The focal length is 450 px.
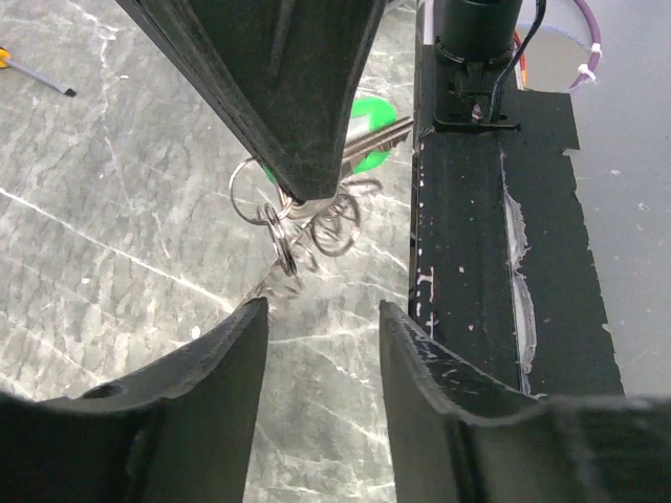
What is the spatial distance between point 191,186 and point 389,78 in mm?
201

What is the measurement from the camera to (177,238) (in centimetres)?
33.0

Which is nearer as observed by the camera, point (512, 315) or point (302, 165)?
point (302, 165)

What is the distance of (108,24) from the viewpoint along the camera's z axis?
1.615ft

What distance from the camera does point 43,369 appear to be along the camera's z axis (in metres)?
0.28

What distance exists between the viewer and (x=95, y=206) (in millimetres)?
352

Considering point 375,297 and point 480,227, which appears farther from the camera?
point 480,227

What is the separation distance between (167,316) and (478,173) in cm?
24.5

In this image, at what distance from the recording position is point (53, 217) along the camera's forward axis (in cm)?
35.0

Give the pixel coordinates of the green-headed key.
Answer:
(372,114)

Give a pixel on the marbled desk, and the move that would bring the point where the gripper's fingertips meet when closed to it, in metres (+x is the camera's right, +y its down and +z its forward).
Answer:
(55, 210), offset (-0.214, -0.051, 0.204)

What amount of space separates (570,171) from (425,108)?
0.413 ft

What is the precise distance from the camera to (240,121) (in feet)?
0.34

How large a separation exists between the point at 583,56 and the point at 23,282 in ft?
1.62

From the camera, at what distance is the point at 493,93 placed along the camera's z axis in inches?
14.38

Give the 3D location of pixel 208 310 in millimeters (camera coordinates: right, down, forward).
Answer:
(-83, 39, 297)

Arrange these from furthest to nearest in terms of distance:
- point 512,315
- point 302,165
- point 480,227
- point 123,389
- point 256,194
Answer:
1. point 256,194
2. point 480,227
3. point 512,315
4. point 302,165
5. point 123,389

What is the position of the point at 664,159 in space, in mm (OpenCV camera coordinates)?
(248, -69, 334)

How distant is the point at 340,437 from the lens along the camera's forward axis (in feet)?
0.82
